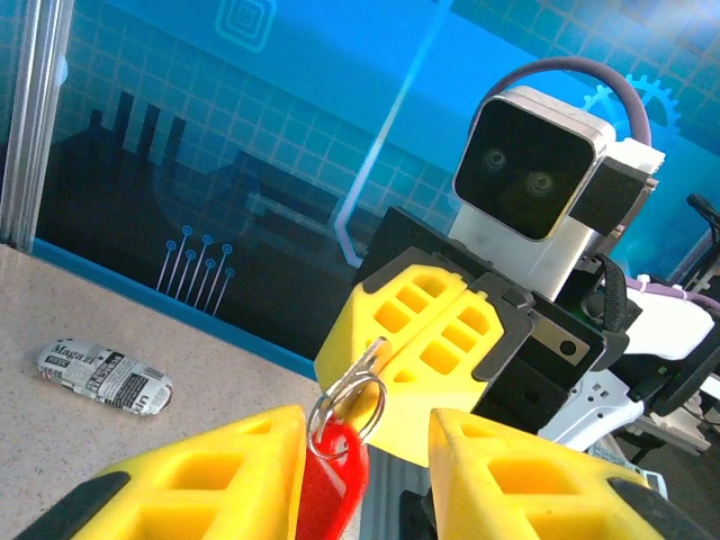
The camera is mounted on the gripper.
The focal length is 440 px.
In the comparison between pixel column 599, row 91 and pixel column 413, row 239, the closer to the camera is pixel column 413, row 239.
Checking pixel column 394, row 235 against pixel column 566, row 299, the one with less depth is pixel column 394, row 235.
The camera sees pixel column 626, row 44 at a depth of 579mm.
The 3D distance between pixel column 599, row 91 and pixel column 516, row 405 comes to 590mm.
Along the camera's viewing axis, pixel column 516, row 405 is 173mm out.
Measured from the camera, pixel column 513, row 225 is 159mm away.
